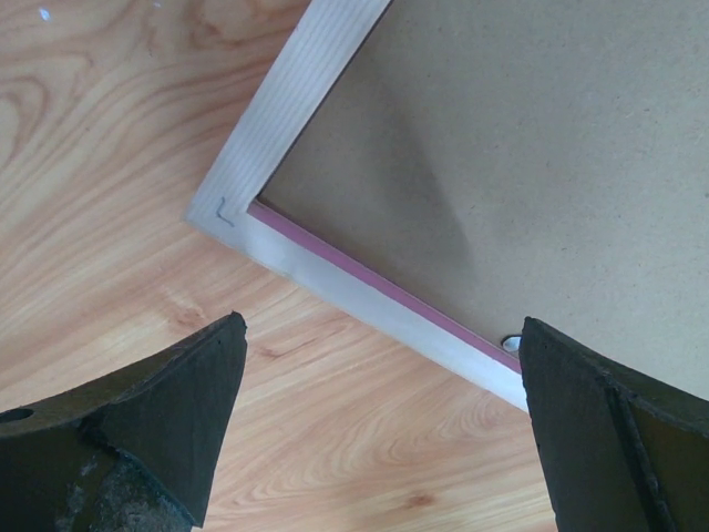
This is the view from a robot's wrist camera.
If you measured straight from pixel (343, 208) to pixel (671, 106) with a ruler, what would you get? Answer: about 11.4 centimetres
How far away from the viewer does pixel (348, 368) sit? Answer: about 21.7 centimetres
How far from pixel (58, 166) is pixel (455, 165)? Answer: about 13.4 centimetres
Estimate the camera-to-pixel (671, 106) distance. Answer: about 14.9 centimetres
